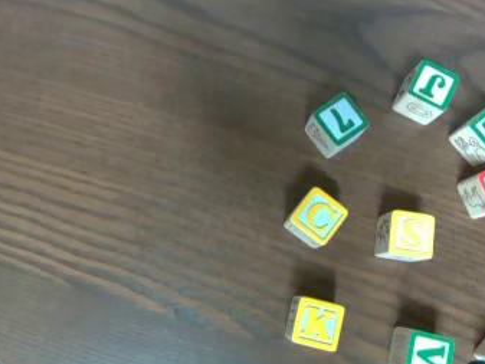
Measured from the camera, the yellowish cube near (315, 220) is 31.4 cm away.
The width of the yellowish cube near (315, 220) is 3.0 cm.
